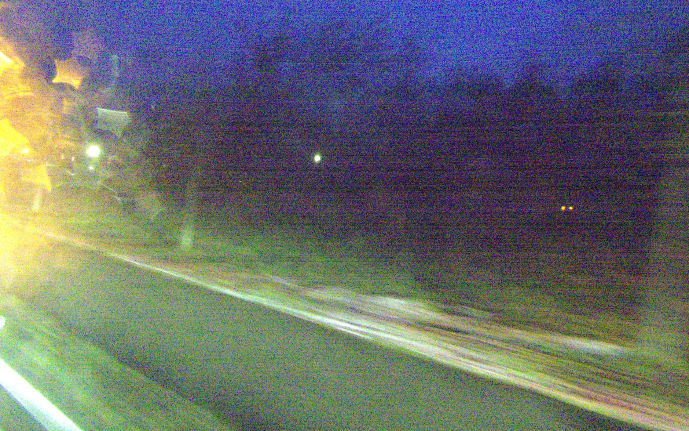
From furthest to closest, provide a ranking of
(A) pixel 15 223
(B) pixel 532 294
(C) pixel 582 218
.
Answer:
(A) pixel 15 223
(C) pixel 582 218
(B) pixel 532 294

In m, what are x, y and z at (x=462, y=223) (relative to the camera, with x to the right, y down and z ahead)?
(3.67, 0.24, 11.21)

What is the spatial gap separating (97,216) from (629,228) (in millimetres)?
20926

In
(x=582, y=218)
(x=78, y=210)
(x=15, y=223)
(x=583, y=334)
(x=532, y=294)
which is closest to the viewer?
(x=583, y=334)

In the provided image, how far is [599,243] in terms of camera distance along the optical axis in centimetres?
951

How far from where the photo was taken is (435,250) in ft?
34.3

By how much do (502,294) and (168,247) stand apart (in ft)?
32.8

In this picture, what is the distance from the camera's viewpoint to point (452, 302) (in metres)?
8.29

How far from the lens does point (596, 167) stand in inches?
514

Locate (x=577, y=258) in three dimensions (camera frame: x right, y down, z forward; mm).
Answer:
(6000, 1070, 9277)

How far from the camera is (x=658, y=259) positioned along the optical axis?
28.6 feet

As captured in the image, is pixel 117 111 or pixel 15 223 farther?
pixel 117 111

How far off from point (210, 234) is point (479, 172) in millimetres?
10171

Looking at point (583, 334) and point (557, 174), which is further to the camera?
point (557, 174)

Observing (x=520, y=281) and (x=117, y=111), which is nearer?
(x=520, y=281)

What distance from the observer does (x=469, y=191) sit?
1260 centimetres

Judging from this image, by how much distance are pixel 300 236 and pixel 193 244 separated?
12.4 feet

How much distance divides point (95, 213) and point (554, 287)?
19.9 metres

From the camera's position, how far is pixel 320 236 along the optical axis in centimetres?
1215

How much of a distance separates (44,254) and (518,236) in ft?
38.0

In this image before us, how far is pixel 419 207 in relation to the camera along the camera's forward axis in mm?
12545

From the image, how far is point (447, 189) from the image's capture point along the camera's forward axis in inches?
512

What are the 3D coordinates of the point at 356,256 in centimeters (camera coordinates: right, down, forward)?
(36, 119, 1089)
